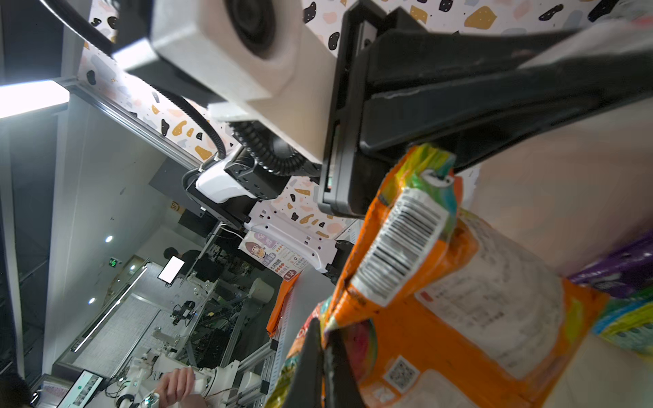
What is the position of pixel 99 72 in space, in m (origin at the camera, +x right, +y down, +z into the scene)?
(-0.641, -0.351, 0.656)

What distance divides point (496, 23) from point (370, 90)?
662mm

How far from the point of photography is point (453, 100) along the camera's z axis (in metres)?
0.070

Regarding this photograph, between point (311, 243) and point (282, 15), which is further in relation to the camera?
point (311, 243)

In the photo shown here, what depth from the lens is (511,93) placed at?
0.061 metres

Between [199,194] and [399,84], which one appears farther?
[199,194]

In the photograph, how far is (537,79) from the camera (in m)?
0.058

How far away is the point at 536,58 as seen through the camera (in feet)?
0.198

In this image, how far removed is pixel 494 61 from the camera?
0.066 m

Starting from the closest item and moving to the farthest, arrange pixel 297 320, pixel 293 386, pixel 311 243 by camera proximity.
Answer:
pixel 293 386, pixel 311 243, pixel 297 320

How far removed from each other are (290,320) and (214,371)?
0.382 meters

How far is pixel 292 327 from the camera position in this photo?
0.766 metres

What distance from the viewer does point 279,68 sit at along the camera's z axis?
6.8 cm

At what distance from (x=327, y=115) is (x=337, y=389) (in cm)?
10.1

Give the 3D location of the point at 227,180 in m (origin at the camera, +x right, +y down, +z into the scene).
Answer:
(-0.114, -0.026, 0.275)

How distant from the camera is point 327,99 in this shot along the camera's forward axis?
11.1 cm

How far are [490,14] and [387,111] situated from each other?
0.665m

